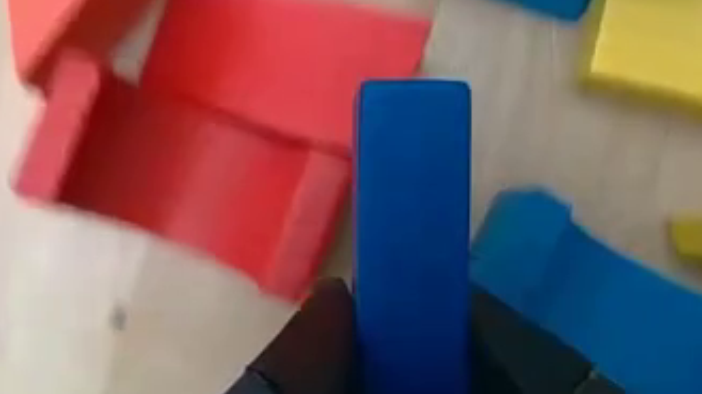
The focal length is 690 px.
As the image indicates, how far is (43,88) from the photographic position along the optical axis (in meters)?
0.137

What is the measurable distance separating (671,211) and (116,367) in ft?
0.428

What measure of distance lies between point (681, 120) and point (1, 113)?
156 millimetres

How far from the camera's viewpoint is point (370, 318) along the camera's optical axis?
0.087 metres

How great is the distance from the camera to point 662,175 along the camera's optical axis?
158mm

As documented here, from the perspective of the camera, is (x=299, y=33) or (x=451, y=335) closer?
(x=451, y=335)

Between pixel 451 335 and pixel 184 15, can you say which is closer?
pixel 451 335

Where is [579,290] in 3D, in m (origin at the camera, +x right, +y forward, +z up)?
(0.047, 0.143, -0.019)

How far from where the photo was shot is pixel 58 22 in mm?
130

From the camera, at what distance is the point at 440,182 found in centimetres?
8.7

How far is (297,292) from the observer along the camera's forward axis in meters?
0.128

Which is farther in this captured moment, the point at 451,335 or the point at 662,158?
the point at 662,158

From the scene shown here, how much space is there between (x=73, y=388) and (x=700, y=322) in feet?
0.440

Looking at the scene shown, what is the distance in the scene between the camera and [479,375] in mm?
79

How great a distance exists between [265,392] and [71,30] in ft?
0.309

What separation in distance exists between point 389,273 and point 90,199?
0.076 m

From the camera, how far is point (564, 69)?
15.9cm

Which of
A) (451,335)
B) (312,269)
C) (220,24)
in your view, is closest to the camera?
(451,335)

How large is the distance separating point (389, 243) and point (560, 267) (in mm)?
66

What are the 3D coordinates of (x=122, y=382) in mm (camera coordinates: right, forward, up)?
(-52, 155, -42)

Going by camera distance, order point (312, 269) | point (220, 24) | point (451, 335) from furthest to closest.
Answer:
point (220, 24), point (312, 269), point (451, 335)

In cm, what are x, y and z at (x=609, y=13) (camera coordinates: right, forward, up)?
(5.3, 14.5, 3.8)

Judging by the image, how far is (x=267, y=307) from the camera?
15.6cm
